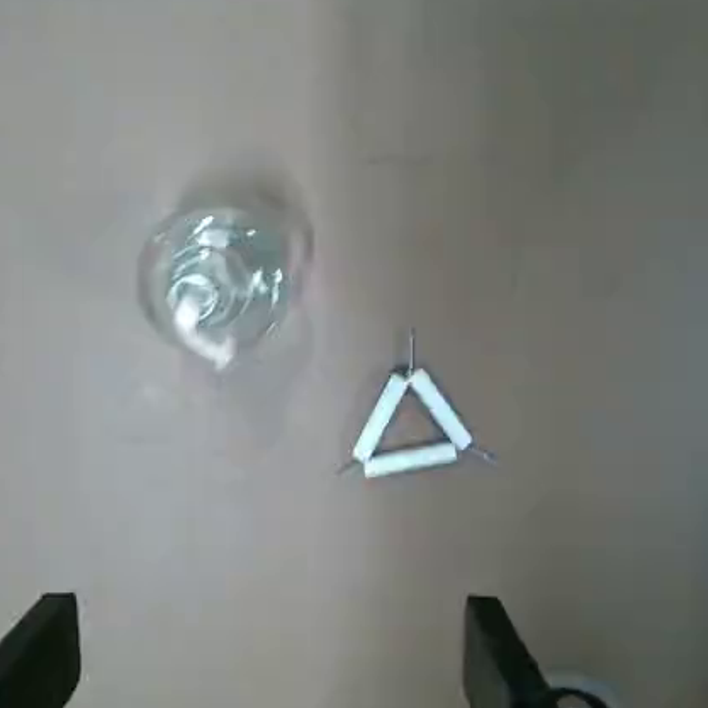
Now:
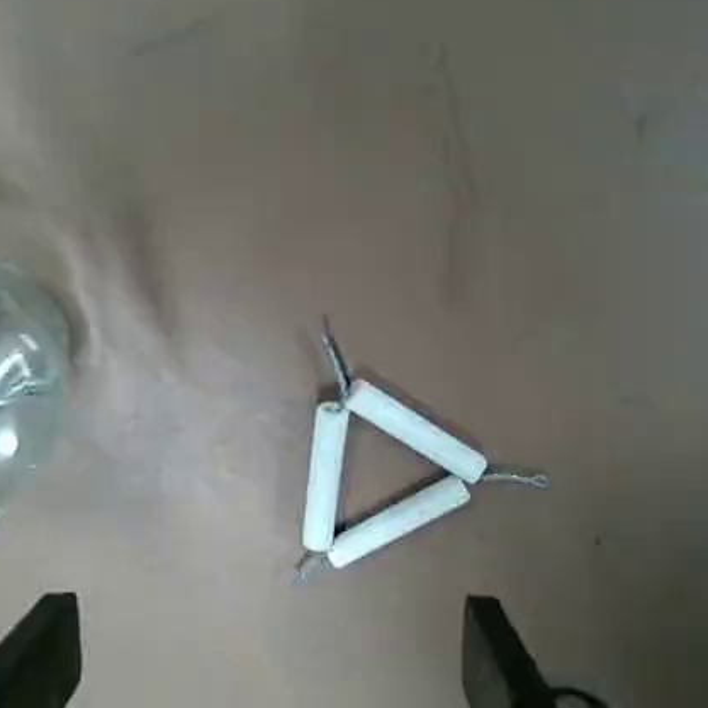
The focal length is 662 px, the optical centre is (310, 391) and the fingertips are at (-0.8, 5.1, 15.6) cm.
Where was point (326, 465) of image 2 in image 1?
[384, 409]
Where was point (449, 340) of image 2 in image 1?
[474, 364]
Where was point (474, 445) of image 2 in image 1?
[467, 428]
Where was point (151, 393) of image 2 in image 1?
[309, 337]
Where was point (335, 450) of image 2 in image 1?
[391, 403]
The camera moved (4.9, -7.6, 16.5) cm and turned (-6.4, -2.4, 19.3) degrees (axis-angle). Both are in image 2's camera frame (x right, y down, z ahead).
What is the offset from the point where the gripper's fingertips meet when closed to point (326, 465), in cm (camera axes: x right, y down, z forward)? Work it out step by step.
Match in image 1: (384, 409)
Lens distortion: small
Corrected for the turn = (384, 409) rotated by (6.4, 2.4, -19.3) degrees = (402, 306)
Parallax in y = 306 - 465 = -159 px
Pixels from centre = 306 - 391 = -85 px
Depth = (focal length * move down - pixels from centre * move ahead) / parallax = (662 * (-7.6) - (-85) * 16.5) / (-159) = (-5031.2 - (-1402.5)) / (-159) = -3628.7 / (-159) = 22.8 cm
Right of the camera = (x - centre x) * depth / focal length = (326 - 310) * 22.8 / 662 = 0.6 cm
Down from the camera = (y - centre y) * depth / focal length = (465 - 391) * 22.8 / 662 = 2.5 cm
From the fingertips = (right, down, depth) - fingertips = (0.6, 2.5, 22.8) - (-0.8, 5.1, 15.6) = (1.4, -2.6, 7.2) cm
Would the fingertips close on that exact spot? no
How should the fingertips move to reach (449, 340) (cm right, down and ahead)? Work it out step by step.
Match in image 1: (474, 364)
Lens distortion: small
Corrected for the turn = (474, 364) rotated by (6.4, 2.4, -19.3) degrees = (475, 231)
Parallax in y = 231 - 340 = -109 px
Pixels from centre = 231 - 391 = -160 px
Depth = (focal length * move down - pixels from centre * move ahead) / parallax = (662 * (-7.6) - (-160) * 16.5) / (-109) = (-5031.2 - (-2640)) / (-109) = -2391.2 / (-109) = 21.9 cm
Right of the camera = (x - centre x) * depth / focal length = (449 - 310) * 21.9 / 662 = 4.6 cm
Down from the camera = (y - centre y) * depth / focal length = (340 - 391) * 21.9 / 662 = -1.7 cm
From the fingertips = (right, down, depth) - fingertips = (4.6, -1.7, 21.9) - (-0.8, 5.1, 15.6) = (5.4, -6.8, 6.3) cm
Would the fingertips close on that exact spot? no
